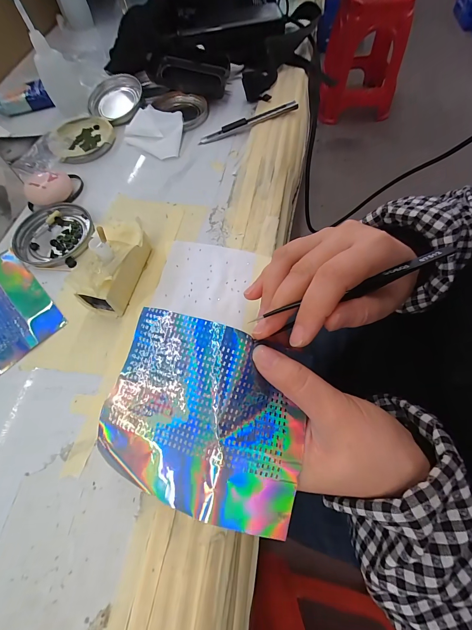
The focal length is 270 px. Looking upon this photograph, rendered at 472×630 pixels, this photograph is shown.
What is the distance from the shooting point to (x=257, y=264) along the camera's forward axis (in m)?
0.255

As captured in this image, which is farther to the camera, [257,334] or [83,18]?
[83,18]

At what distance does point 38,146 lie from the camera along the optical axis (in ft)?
1.132

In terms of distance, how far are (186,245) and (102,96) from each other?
306mm

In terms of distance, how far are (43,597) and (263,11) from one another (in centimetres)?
67.1

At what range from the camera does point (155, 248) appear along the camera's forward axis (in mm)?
277

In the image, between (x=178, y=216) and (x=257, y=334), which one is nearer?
(x=257, y=334)

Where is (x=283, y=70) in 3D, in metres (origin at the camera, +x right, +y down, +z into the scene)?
(0.068, -0.354, 0.394)

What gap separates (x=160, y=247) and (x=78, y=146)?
0.690ft

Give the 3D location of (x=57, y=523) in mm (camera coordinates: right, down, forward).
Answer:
(-118, 138, 180)

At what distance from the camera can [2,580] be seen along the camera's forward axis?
0.557ft

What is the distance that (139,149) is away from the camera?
339 mm

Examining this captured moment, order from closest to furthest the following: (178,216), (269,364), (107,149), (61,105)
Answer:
(269,364) < (178,216) < (107,149) < (61,105)

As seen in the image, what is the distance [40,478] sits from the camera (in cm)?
19.2

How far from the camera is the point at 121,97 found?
1.250 feet

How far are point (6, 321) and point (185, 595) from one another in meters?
0.251

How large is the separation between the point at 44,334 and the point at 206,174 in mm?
239

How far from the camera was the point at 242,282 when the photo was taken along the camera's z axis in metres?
0.250

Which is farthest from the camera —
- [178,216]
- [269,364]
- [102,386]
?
[178,216]

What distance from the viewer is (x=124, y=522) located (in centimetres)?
17.8

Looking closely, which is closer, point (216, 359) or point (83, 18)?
point (216, 359)

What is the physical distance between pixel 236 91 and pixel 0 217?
13.62 inches

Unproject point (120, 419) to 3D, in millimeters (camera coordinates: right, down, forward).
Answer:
(-71, 64, 166)
